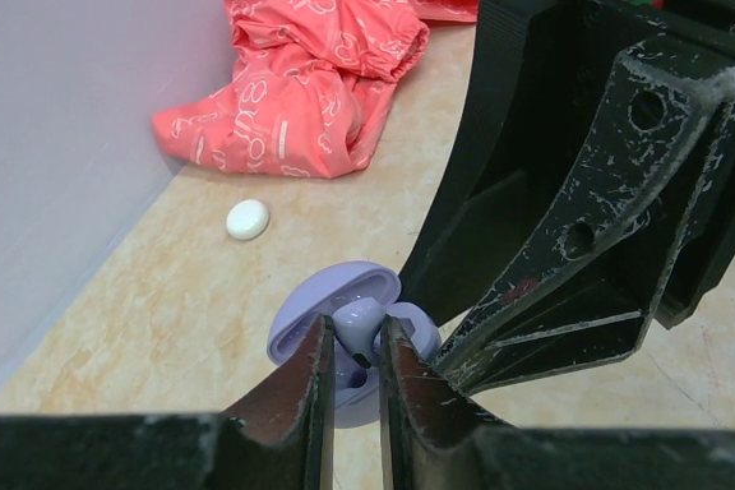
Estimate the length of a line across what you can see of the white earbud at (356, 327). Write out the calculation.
Actual size ≈ 1.6 cm
Edge pixels: (352, 356), (361, 299)
Size in the image = √((361 − 352)² + (356 − 299)²) = 58 px
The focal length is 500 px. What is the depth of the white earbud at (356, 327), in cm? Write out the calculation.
Depth = focal length × actual size / size in the image = 500 × 1.6 / 58 = 13.8 cm
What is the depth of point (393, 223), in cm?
48.8
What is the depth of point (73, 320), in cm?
57.9
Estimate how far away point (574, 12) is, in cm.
11.9
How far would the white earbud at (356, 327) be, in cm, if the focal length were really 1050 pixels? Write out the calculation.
Depth = focal length × actual size / size in the image = 1050 × 1.6 / 58 = 29.0 cm
